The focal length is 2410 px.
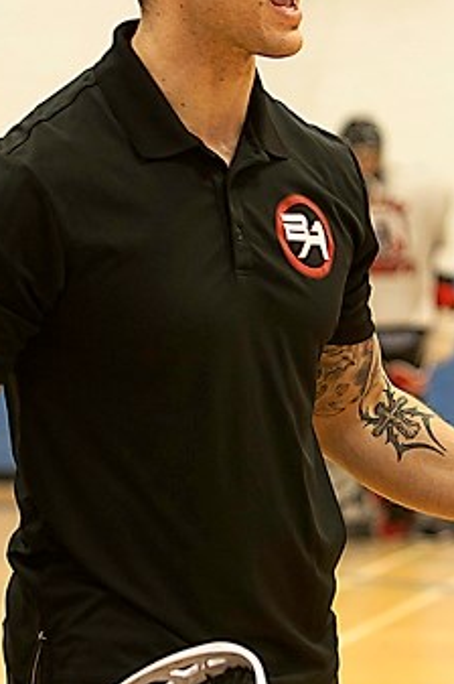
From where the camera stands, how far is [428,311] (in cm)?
1346

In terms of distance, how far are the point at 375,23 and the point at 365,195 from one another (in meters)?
12.8

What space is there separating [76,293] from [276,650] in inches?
22.8

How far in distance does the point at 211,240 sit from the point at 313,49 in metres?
13.2

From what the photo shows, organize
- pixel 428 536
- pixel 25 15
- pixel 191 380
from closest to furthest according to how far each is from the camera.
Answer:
pixel 191 380 → pixel 428 536 → pixel 25 15

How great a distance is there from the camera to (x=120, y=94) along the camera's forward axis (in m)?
3.37

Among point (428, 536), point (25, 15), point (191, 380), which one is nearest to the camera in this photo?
point (191, 380)

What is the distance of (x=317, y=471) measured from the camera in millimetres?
3454

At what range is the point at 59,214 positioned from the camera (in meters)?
3.19

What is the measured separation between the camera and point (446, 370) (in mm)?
16269

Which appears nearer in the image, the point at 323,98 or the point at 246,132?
the point at 246,132

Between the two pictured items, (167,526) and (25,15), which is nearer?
(167,526)

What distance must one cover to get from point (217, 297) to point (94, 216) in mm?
199

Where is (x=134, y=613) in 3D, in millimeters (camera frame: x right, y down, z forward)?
(-125, 368, 3268)

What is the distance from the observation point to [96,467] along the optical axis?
3283mm

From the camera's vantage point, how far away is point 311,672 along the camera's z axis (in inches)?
134

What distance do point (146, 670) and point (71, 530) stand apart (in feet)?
1.22

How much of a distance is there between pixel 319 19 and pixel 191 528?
1331cm

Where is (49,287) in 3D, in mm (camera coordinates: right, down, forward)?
(-235, -73, 3204)

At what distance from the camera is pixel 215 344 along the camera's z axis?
325 cm

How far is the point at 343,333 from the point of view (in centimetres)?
369

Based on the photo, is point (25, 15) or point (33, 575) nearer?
point (33, 575)

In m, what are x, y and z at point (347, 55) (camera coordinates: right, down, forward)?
(0.81, -1.93, 16.32)
